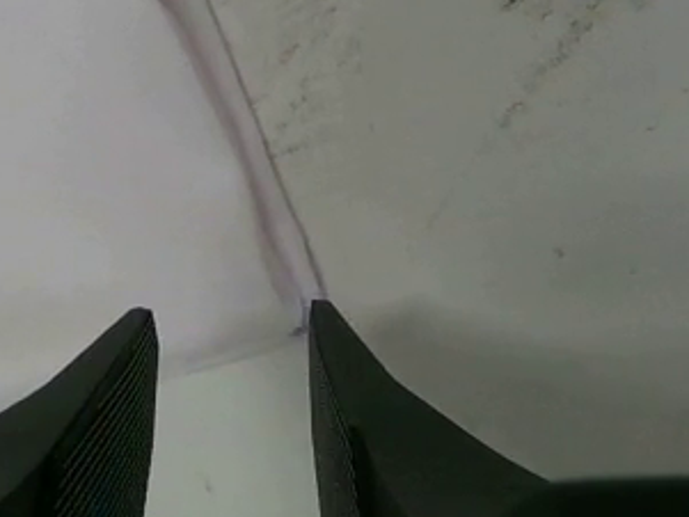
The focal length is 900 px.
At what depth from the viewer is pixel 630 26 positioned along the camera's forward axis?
0.443ft

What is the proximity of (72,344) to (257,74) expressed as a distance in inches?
3.74

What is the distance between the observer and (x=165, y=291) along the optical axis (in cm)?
20.5

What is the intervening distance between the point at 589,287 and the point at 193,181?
0.286 ft

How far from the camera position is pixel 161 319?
20.8 cm

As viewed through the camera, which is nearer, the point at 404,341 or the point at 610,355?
the point at 610,355

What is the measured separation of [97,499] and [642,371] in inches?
3.50

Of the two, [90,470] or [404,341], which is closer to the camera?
[90,470]

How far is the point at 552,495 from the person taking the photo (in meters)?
0.036

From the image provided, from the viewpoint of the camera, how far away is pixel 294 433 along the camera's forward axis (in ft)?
0.626

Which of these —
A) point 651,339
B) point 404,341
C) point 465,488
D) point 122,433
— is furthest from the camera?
point 404,341

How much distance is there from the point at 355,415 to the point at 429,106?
0.243ft

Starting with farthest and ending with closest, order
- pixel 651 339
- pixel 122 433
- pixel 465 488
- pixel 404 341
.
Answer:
1. pixel 404 341
2. pixel 651 339
3. pixel 122 433
4. pixel 465 488

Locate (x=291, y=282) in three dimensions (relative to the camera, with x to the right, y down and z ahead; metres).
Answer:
(-0.011, 0.005, 0.183)

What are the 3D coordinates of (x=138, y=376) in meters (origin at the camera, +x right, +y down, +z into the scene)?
(-0.027, 0.015, 0.115)

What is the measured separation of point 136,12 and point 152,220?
4.7cm

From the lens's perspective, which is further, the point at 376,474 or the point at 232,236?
the point at 232,236

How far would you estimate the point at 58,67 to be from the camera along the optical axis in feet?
0.691

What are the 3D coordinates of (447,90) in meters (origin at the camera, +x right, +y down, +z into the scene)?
(0.017, -0.029, 0.154)

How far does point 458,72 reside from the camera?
152 millimetres

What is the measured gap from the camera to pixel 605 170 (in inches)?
5.58

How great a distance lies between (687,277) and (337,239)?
0.063 meters

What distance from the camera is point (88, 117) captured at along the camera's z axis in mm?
208
